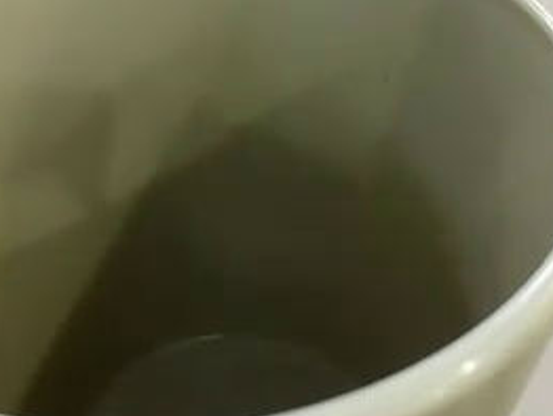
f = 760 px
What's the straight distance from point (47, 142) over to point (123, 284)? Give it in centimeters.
3.8
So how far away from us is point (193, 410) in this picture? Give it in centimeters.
15.4
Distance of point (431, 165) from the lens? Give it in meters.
0.117
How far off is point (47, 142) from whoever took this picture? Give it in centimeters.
11.9
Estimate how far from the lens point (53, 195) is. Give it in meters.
0.125
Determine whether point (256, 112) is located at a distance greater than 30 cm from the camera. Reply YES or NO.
NO.
